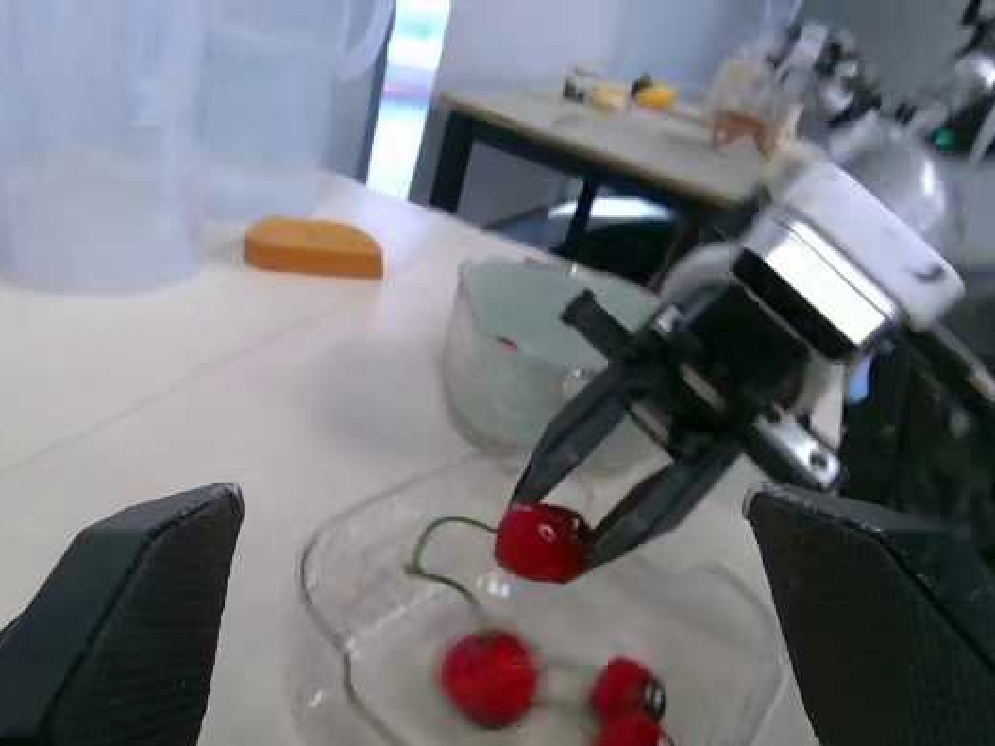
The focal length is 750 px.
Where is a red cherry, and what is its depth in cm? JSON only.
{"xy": [491, 675], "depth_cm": 28.9}
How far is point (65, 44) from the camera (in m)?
0.424
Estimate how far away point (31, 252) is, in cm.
49.3
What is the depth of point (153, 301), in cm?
53.5
